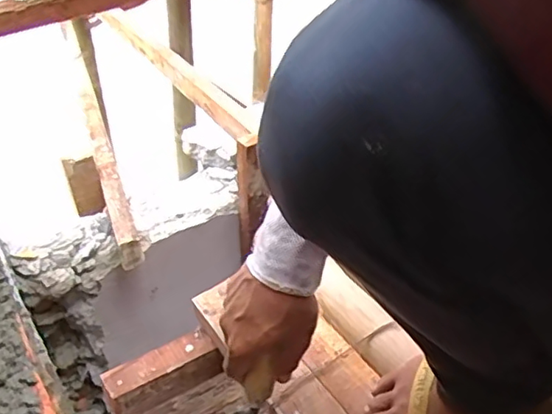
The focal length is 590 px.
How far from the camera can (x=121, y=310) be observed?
1210 millimetres

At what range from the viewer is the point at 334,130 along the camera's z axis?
251 millimetres

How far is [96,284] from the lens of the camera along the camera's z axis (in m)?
1.123

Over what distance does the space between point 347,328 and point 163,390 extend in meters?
0.227

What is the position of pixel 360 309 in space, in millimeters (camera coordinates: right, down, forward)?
(95, 116, 665)

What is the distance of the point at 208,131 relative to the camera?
49.39 inches

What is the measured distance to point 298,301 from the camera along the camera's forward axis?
0.487m

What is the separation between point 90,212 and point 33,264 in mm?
166

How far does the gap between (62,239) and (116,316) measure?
0.212 metres

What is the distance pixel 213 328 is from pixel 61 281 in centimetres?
49.5

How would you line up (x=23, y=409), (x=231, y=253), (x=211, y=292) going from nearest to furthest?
(x=23, y=409) → (x=211, y=292) → (x=231, y=253)

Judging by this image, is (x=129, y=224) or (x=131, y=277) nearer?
(x=129, y=224)

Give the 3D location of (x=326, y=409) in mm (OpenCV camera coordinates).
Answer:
(52, 208, 602)

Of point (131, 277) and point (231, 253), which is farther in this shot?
point (231, 253)

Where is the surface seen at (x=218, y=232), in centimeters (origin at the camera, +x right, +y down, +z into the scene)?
(-12.1, 5.4, 123.2)

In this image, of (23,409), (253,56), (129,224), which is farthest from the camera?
(253,56)

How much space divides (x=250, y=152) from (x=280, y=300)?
2.045ft

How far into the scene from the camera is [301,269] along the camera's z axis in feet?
1.567

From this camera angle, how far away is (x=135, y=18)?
1.634m

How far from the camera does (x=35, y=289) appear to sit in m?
1.066

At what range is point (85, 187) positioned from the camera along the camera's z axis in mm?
1140

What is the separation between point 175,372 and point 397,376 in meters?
0.256

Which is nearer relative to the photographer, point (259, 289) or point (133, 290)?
point (259, 289)
